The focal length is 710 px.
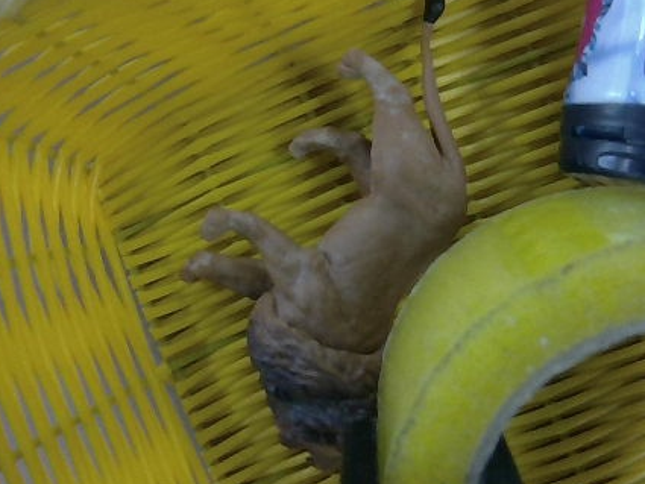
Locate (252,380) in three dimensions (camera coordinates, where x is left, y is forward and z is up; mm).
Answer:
(21, 221, -43)

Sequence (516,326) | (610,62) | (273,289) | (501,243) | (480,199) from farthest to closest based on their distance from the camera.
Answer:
(480,199) > (273,289) > (610,62) > (501,243) > (516,326)

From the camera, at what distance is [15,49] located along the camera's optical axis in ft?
0.586

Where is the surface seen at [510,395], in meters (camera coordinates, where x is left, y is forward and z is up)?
(-0.033, 0.123, -0.027)

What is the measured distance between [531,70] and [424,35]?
3.4 centimetres

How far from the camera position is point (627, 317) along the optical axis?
119mm

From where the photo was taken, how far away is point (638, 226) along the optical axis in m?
0.124

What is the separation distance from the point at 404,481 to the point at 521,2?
0.472 feet

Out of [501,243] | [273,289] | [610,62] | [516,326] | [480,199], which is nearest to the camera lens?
[516,326]

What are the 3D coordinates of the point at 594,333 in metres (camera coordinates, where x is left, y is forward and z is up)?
(-0.047, 0.120, -0.016)

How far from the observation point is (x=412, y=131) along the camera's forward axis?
17.5 cm

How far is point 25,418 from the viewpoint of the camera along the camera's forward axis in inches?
7.34

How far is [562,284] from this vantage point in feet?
0.392

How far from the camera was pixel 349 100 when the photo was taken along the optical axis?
0.213 metres

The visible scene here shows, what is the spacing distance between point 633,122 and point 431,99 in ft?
0.186

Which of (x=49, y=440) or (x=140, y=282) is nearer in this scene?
(x=49, y=440)

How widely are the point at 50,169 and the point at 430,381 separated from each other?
139mm

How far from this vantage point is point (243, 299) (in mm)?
220

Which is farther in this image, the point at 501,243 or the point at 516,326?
the point at 501,243

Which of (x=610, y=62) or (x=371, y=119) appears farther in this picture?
(x=371, y=119)

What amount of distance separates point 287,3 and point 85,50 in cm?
5.5

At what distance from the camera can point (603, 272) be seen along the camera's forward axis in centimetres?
11.9

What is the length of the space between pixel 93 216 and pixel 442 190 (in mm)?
109
